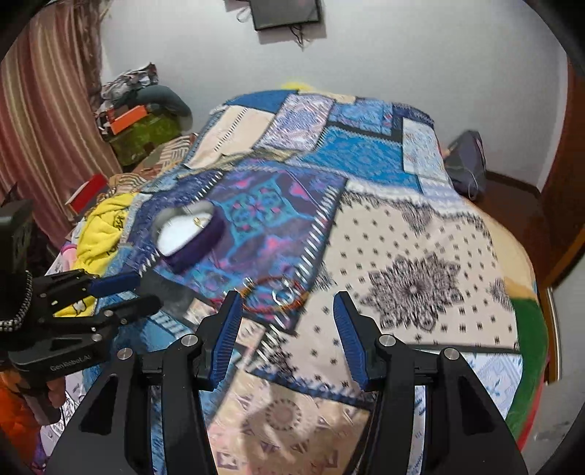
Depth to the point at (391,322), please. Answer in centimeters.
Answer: 17.4 centimeters
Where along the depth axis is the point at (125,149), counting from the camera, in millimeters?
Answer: 1317 millimeters
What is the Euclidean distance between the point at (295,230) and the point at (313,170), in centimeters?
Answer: 13.9 centimeters
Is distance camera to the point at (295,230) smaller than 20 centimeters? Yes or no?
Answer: No
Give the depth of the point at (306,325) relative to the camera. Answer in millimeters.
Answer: 208 millimeters
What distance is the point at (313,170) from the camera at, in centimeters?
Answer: 36.1 centimeters
